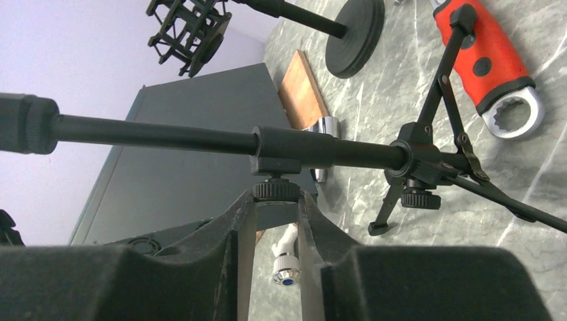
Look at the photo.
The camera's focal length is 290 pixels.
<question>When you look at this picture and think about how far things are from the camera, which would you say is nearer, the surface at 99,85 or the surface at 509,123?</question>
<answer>the surface at 509,123</answer>
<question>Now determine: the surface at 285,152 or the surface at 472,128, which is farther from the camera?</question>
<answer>the surface at 472,128</answer>
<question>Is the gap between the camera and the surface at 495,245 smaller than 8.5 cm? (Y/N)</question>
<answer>N</answer>
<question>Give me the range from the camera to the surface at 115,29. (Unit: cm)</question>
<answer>around 73.0 cm</answer>
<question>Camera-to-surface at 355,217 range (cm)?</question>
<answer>around 31.9 cm</answer>
